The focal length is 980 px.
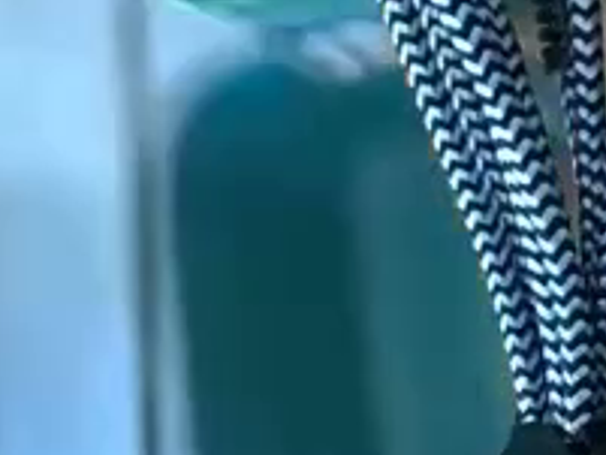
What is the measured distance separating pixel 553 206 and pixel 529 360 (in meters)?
0.017

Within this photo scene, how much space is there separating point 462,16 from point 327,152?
1.224ft

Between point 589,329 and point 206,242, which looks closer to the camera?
point 589,329

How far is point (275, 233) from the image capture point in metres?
0.477

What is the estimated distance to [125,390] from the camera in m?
2.128

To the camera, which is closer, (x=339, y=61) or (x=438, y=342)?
(x=339, y=61)

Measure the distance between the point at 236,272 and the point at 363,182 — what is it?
0.083 m

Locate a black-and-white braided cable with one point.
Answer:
(483, 106)

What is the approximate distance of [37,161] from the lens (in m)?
2.365

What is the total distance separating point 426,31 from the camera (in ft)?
0.326

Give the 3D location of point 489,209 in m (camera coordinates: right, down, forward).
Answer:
(0.019, -0.002, 0.100)

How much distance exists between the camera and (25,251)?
239.1 centimetres

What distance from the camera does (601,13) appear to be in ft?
0.313

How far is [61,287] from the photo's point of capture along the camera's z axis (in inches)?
90.07

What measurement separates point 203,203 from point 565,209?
1.184 ft

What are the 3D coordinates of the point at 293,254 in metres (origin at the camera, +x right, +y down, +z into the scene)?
(-0.003, 0.014, 0.485)

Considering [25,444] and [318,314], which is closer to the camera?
[318,314]

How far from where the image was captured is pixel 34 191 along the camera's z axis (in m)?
2.371
